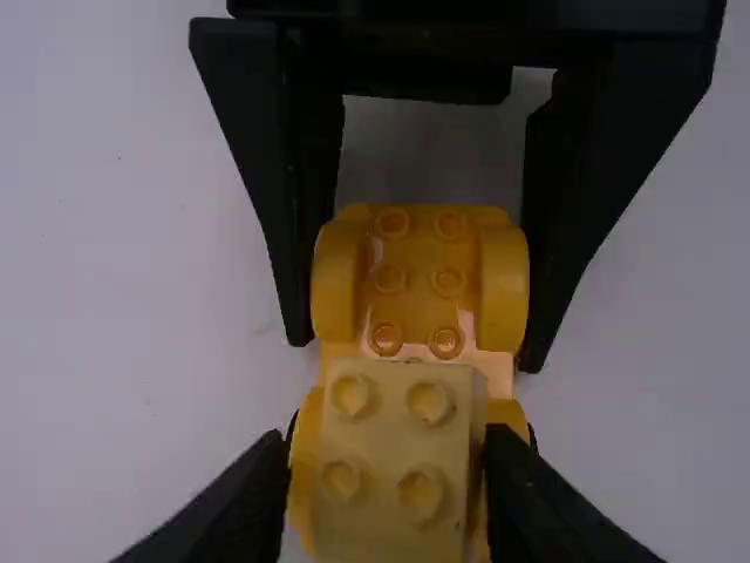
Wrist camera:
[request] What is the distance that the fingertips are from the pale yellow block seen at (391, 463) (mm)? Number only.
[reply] 13
